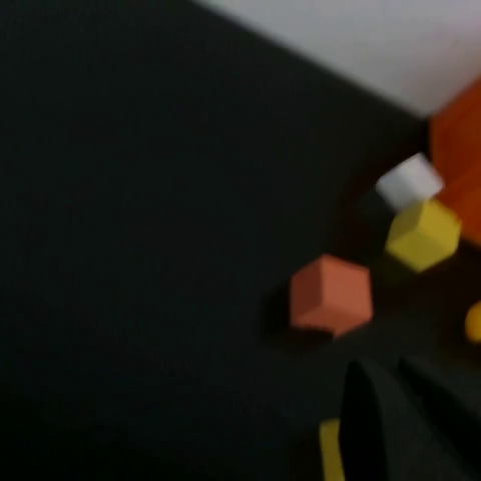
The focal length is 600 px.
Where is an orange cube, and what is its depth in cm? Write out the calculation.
Location: (331, 296)
Edges: (291, 295), (370, 295)
Apparent size = 370 - 291 = 79 px
Real size: about 5.0 cm
Distance from the camera = focal length * real size / apparent size = 600 * 5.0 / 79 = 38.0 cm
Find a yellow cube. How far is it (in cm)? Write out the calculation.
Location: (426, 230)
Edges: (405, 264), (443, 206)
Apparent size = sqrt((443 - 405)^2 + (264 - 206)^2) = 69 px
Real size: about 5.2 cm
Distance from the camera = focal length * real size / apparent size = 600 * 5.2 / 69 = 45.2 cm
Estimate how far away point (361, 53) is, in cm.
55.3
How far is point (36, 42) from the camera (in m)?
0.44
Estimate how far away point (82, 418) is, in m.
0.32
